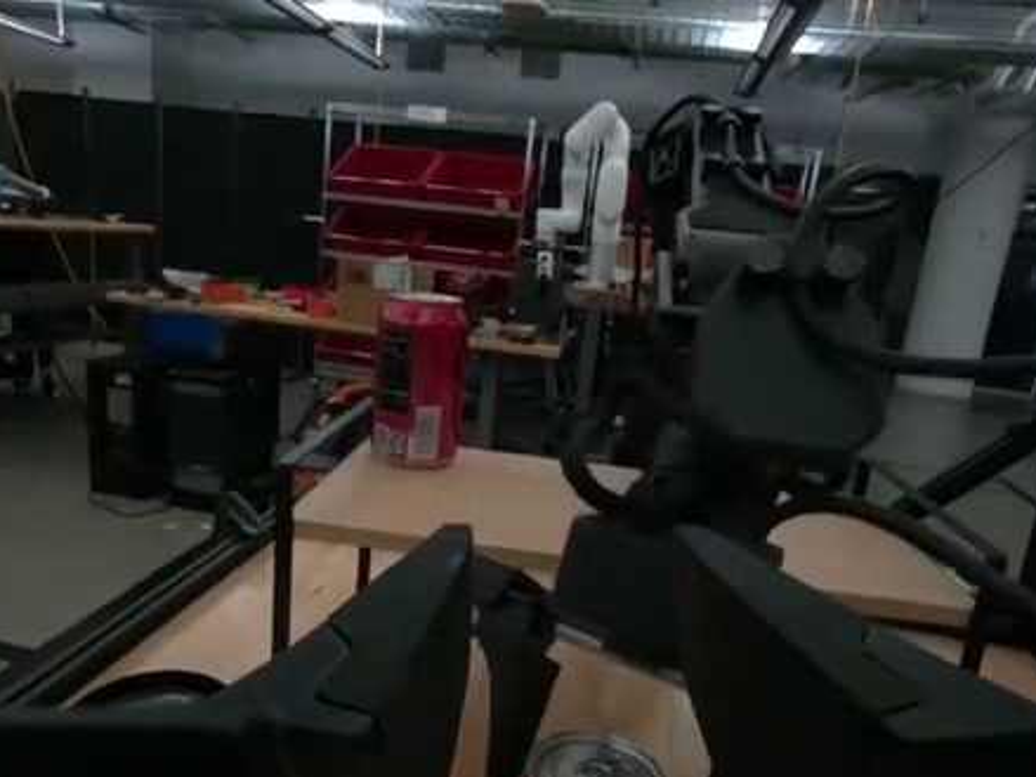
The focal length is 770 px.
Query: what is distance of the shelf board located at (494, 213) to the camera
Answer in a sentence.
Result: The distance from the camera to the shelf board located at (494, 213) is 11 feet.
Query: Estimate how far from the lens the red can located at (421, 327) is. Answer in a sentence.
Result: The z-distance from the camera to the red can located at (421, 327) is 2 feet.
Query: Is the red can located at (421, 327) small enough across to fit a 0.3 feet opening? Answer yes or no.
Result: yes
